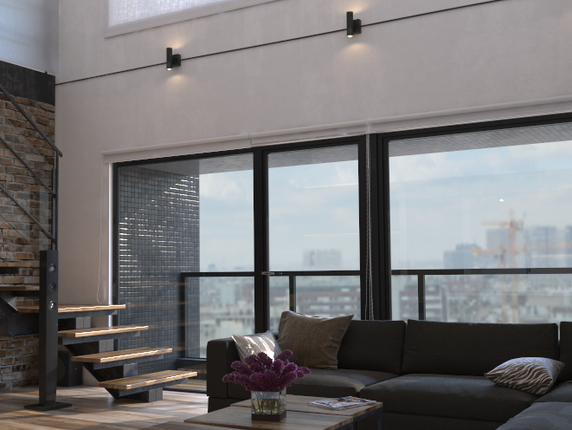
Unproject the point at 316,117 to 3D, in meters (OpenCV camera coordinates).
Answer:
(0.24, -0.76, 6.02)

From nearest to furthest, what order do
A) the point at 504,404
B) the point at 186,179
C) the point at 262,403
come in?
the point at 262,403, the point at 504,404, the point at 186,179

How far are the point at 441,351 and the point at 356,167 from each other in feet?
5.51

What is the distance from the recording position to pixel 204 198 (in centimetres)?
659

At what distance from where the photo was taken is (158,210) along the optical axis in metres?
6.83

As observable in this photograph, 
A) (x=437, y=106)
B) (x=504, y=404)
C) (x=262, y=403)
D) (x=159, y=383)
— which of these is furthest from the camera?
(x=159, y=383)

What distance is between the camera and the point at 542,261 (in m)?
5.20

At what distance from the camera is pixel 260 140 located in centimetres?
625

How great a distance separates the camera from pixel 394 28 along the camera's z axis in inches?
226

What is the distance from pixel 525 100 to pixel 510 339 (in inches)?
63.7

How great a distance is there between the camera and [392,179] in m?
5.77

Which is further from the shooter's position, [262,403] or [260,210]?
[260,210]

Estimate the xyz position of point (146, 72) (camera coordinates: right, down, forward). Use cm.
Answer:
(-125, -128, 691)

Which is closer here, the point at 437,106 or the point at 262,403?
the point at 262,403

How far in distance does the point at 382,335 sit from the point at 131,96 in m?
3.36

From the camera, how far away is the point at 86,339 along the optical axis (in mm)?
6177

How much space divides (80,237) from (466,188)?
3673 mm

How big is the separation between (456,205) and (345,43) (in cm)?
152

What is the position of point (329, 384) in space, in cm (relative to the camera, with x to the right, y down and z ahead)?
(25, 100, 451)

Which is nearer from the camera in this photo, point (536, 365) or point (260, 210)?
point (536, 365)

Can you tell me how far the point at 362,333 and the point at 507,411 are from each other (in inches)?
55.0

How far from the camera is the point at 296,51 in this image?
615 centimetres

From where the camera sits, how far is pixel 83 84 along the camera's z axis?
23.9 feet
